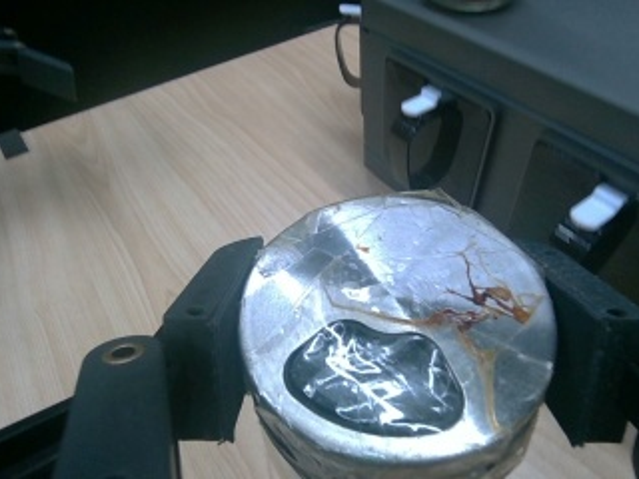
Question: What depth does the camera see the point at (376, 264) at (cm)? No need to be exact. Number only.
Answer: 8

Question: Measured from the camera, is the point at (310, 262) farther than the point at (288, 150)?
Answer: no

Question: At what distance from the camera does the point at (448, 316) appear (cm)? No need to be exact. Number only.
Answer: 7

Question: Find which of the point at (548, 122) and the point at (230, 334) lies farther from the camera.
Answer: point at (548, 122)

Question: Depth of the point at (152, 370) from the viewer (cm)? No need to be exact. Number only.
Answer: 6

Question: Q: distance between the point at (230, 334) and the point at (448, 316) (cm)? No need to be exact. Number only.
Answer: 4

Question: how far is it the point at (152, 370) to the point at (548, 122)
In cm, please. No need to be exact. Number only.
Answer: 21

